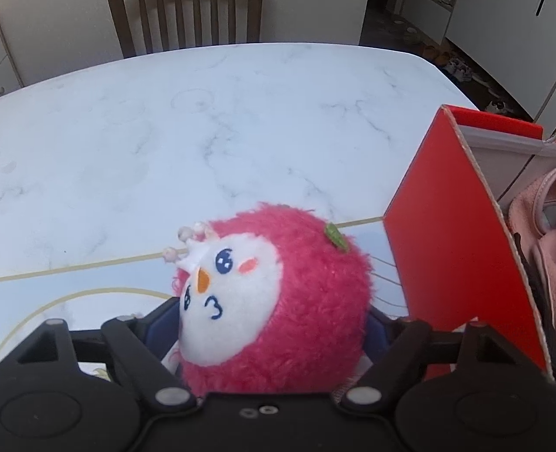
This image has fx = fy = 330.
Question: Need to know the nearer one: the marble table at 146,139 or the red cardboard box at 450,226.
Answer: red cardboard box

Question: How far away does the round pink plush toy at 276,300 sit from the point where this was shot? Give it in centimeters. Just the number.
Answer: 11.1

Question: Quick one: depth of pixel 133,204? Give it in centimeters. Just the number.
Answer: 23.1

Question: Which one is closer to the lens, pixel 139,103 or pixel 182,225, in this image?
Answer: pixel 182,225

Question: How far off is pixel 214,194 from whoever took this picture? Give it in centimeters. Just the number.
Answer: 23.9

